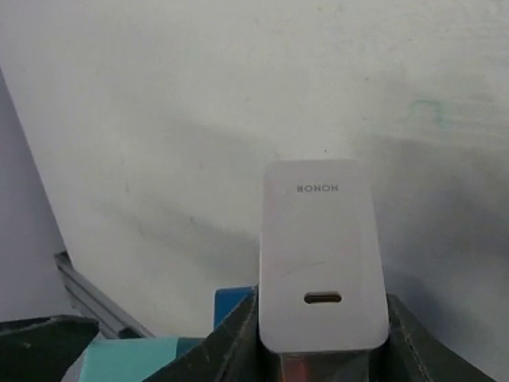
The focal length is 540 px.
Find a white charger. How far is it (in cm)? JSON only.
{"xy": [323, 318], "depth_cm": 12.1}
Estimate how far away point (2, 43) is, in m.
0.496
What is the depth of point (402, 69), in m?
0.165
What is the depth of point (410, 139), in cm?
17.3
